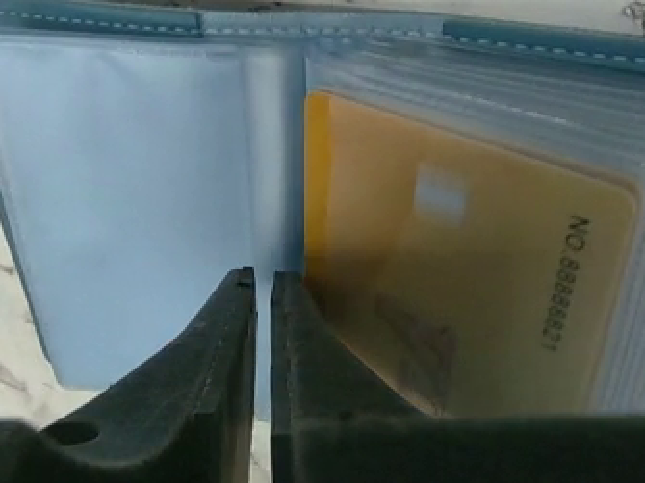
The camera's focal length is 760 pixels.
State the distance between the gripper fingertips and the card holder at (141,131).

Something like 3.9 cm.

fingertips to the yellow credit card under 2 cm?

No

